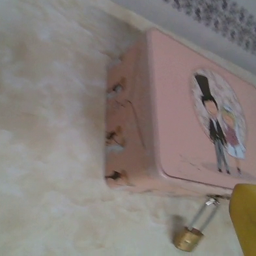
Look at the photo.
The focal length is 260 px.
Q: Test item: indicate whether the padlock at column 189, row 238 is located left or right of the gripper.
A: Right.
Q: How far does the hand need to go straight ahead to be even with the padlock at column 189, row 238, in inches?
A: 5.1 in.
